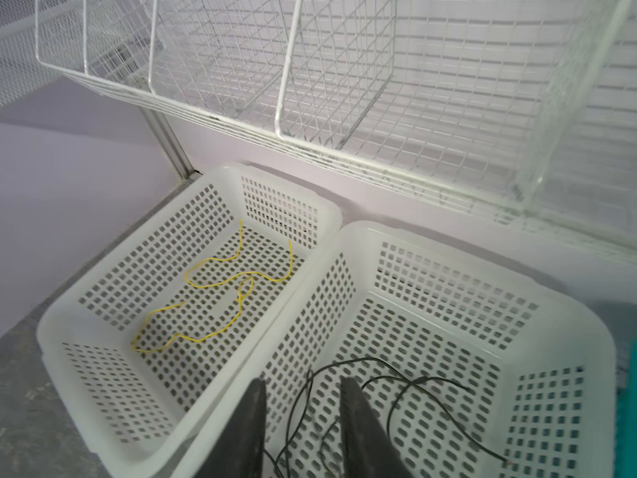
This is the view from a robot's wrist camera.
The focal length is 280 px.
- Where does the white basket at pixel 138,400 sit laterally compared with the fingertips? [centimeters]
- 19.4 centimeters to the left, approximately.
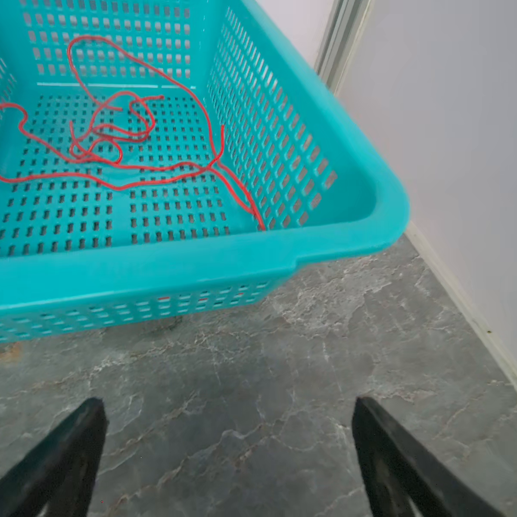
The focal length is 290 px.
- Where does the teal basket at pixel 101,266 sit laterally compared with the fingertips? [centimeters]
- 3.5 centimeters to the left, approximately.
